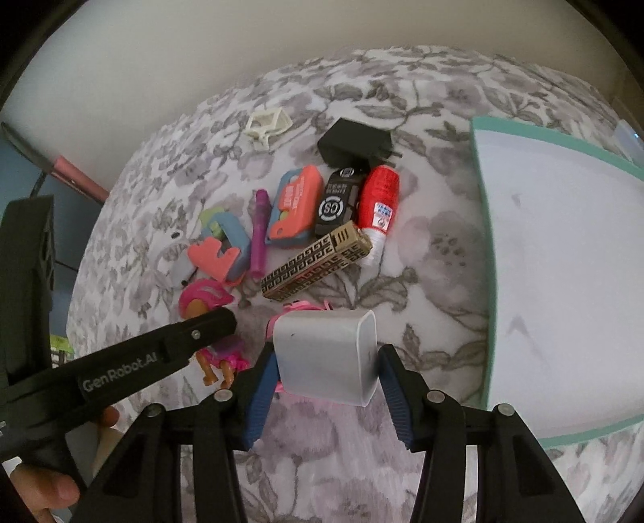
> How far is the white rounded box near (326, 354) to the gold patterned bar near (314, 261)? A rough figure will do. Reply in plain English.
In the real scene, the white rounded box near (326, 354) and the gold patterned bar near (314, 261) are separated by 0.07m, point to point.
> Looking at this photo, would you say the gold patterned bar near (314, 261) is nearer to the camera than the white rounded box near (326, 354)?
No.
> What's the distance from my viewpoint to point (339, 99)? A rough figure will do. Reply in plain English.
Along the camera's viewing axis, point (339, 99) is 0.24m out.
